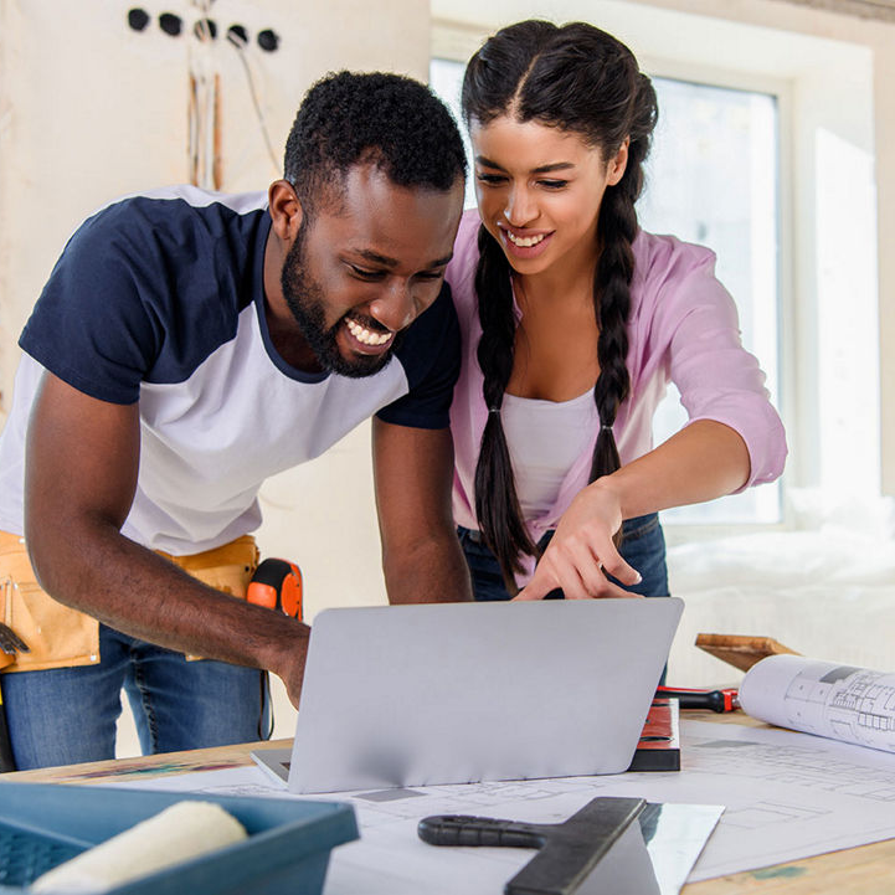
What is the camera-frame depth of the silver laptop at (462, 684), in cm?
100.6
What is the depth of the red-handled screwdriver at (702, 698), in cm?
143.6
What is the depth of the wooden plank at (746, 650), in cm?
151.4
